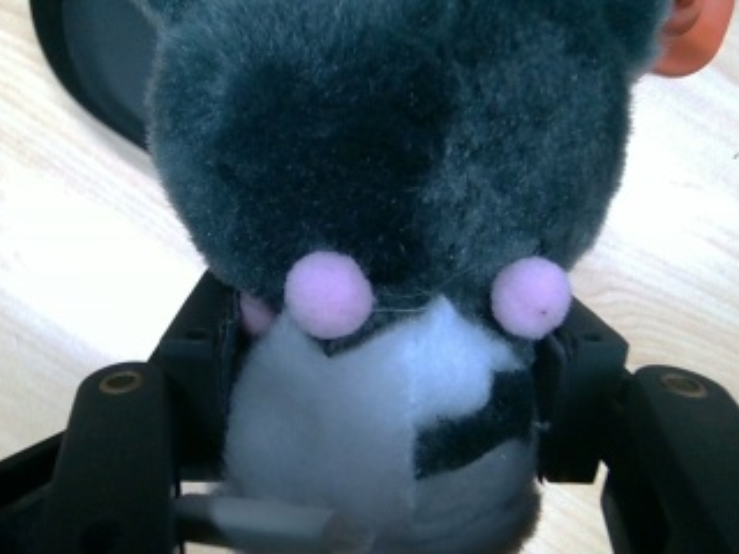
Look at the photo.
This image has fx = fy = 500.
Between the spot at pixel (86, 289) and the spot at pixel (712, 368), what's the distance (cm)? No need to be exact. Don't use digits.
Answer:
Thirty-six centimetres.
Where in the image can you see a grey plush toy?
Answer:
(384, 148)
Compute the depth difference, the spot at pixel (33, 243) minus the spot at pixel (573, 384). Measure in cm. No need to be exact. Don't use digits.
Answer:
Twenty centimetres.
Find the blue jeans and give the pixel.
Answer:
No blue jeans in this image.
